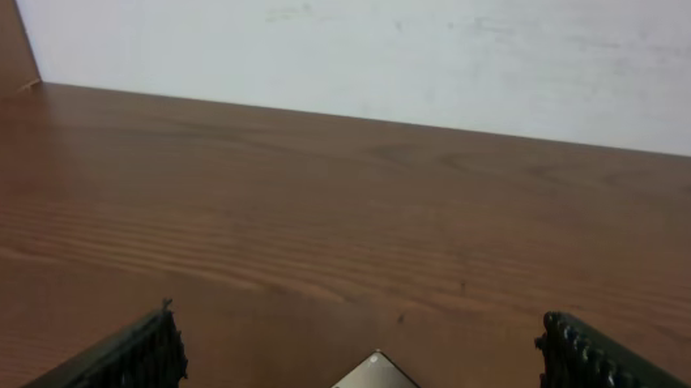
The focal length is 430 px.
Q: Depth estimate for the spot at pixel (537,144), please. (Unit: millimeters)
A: 572
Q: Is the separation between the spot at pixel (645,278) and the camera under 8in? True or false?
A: False.
